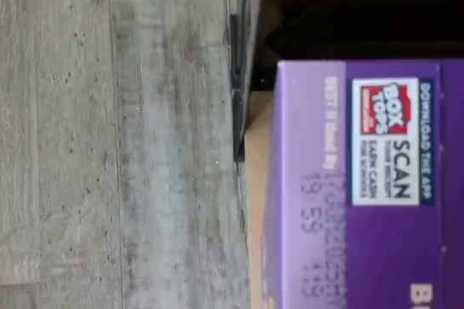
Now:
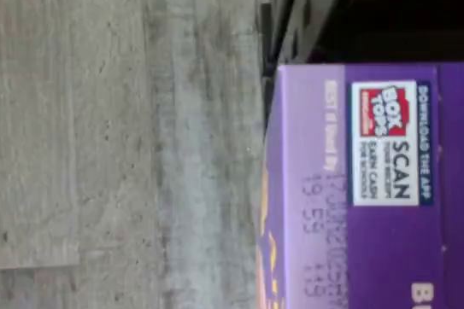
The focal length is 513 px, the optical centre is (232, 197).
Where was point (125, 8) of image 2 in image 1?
[92, 19]
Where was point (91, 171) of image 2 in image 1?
[54, 184]
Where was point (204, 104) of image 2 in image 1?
[172, 116]
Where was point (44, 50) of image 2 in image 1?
[8, 61]
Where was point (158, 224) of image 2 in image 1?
[123, 239]
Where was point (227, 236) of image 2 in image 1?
[195, 253]
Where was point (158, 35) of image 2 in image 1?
[125, 46]
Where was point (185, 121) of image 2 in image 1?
[153, 134]
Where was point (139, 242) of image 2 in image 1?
[103, 259]
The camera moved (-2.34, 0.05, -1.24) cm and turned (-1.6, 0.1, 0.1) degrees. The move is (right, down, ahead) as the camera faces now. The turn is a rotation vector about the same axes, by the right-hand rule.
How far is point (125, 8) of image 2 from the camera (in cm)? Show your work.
In image 1: (92, 19)
Lens distortion: small
Without the rotation = (92, 19) rotated by (1.6, -0.1, -0.1) degrees = (89, 3)
Shift in x = 89 - 125 = -36 px
Pixels from centre = 89 - 232 = -143 px
Depth = (focal length * move right - pixels from centre * move ahead) / shift = (513 * (-2.34) - (-143) * (-1.24)) / (-36) = (-1200.42 - 177.32) / (-36) = -1377.74 / (-36) = 38.3 cm
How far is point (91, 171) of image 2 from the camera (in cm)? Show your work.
In image 1: (54, 184)
Lens distortion: small
Without the rotation = (54, 184) rotated by (1.6, -0.1, -0.1) degrees = (53, 170)
Shift in x = 53 - 91 = -38 px
Pixels from centre = 53 - 232 = -179 px
Depth = (focal length * move right - pixels from centre * move ahead) / shift = (513 * (-2.34) - (-179) * (-1.24)) / (-38) = (-1200.42 - 221.96) / (-38) = -1422.38 / (-38) = 37.4 cm
